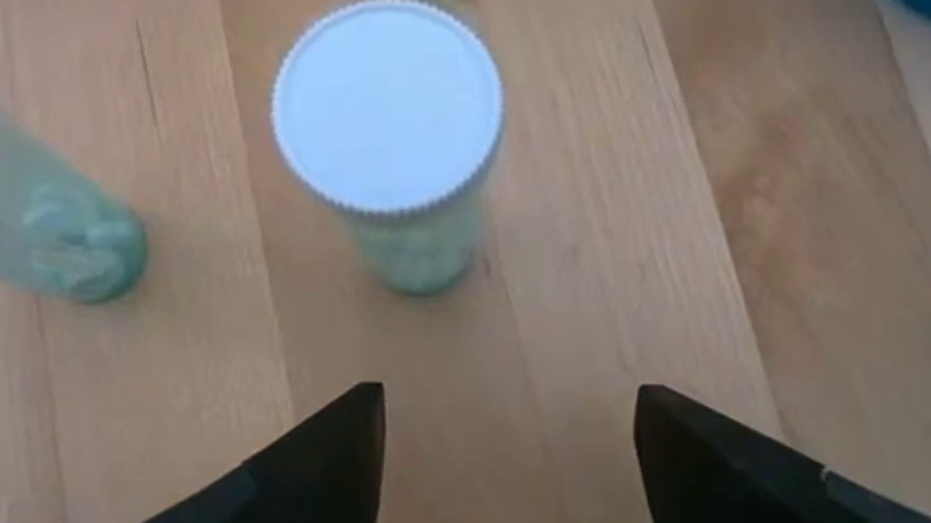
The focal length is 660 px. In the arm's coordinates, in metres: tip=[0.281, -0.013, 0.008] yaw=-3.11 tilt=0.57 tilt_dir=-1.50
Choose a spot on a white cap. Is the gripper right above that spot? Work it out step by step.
White cap: pixel (389, 87)
Going straight down, the gripper lands at: (509, 432)
Error right in the picture ≈ -0.017 m
Error up in the picture ≈ 0.037 m
Picture right, in the arm's axes = (cos(yaw), sin(yaw)) = (cos(-3.11), sin(-3.11)) = (-1.000, -0.032)
Picture up, in the arm's axes = (-sin(yaw), cos(yaw)) = (0.032, -1.000)
Move = error right · picture right + error up · picture up = -0.017 · (-1.000, -0.032) + 0.037 · (0.032, -1.000) = (0.018, -0.036) m
Goal = tip + move = (0.281, -0.013) + (0.018, -0.036) = (0.299, -0.049) m
Length of the move = √(0.018² + (-0.036)²) = 0.040 m
Lined up (within 0.02 m)? 0.040 ≥ 0.02, so no
